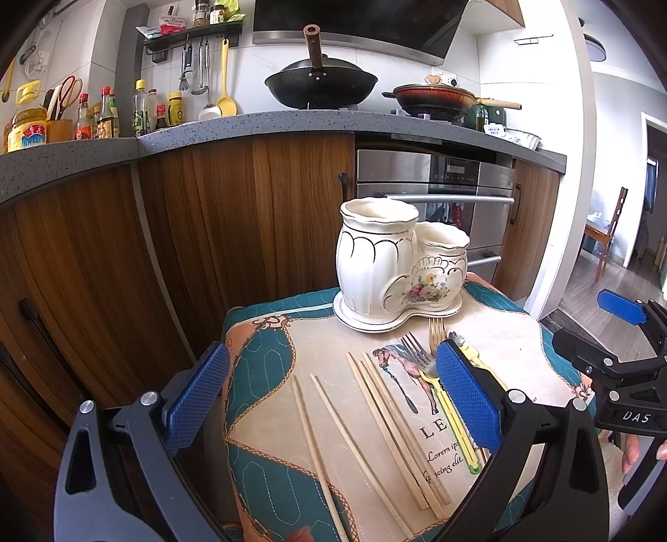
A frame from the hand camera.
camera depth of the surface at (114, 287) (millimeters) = 301
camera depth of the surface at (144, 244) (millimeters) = 433
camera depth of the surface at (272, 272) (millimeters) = 582
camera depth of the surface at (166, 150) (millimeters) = 385
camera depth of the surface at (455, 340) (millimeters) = 289
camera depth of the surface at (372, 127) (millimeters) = 459
